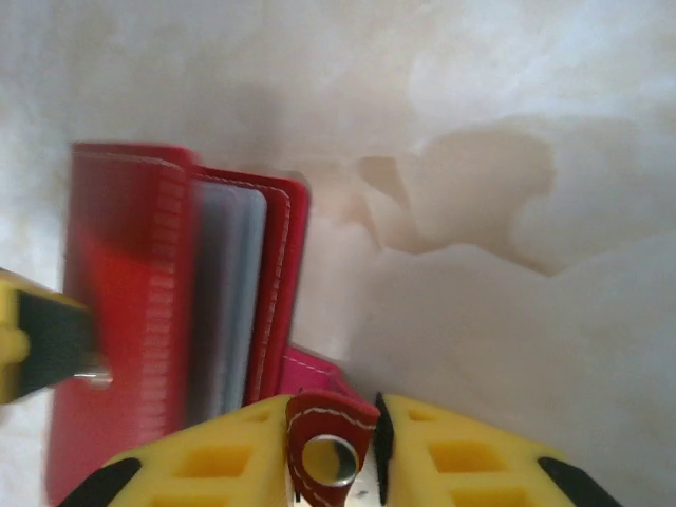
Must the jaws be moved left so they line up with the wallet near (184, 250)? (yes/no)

yes

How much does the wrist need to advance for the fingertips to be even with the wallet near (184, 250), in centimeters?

The wallet near (184, 250): 1.0cm.

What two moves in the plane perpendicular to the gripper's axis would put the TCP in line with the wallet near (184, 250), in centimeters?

You'd move 3.3cm to the left and 3.6cm up.

